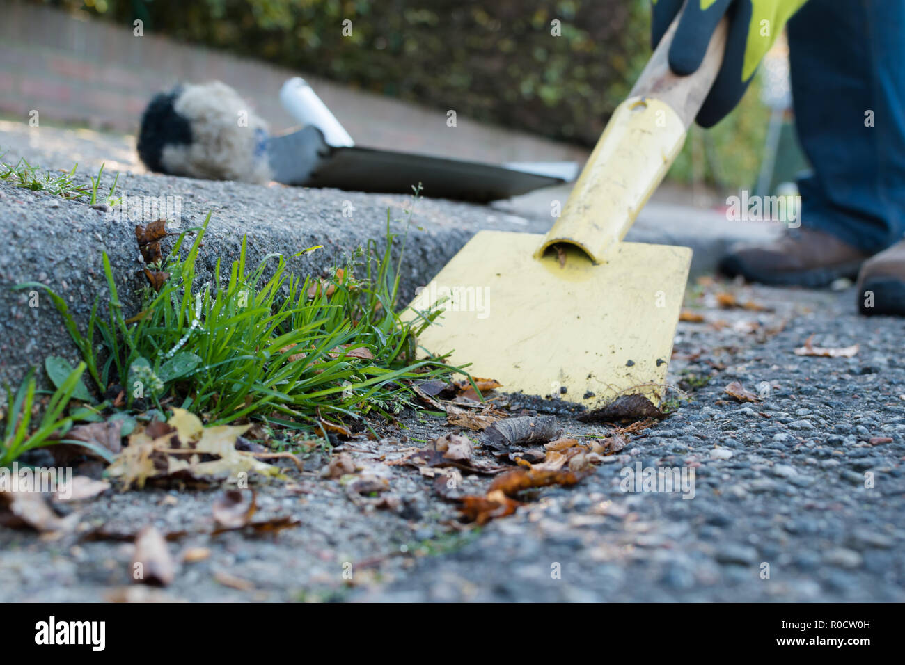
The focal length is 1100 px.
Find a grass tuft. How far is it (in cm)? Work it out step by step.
Position in the image: (262, 340)
Endpoints: (19, 286), (464, 373)
Size in pixels = √((464 - 19)² + (373 - 286)²) = 453 px
True size ≈ 25.8 cm
Depth = focal length × true size / size in pixels = 1100 × 25.8 / 453 = 62.6 cm
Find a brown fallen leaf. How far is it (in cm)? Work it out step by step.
Position in the image: (184, 453)
Endpoints: (116, 457), (277, 468)
Size in pixels = √((277 - 116)² + (468 - 457)²) = 161 px
True size ≈ 8.2 cm
Depth = focal length × true size / size in pixels = 1100 × 8.2 / 161 = 56.0 cm
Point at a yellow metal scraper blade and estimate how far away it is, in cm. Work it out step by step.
Position in the image: (558, 315)
Endpoints: (412, 304), (675, 323)
Size in pixels = √((675 - 412)² + (323 - 304)²) = 264 px
True size ≈ 17.8 cm
Depth = focal length × true size / size in pixels = 1100 × 17.8 / 264 = 74.2 cm
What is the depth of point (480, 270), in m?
0.792
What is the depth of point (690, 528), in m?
0.514
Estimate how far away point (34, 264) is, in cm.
57.2
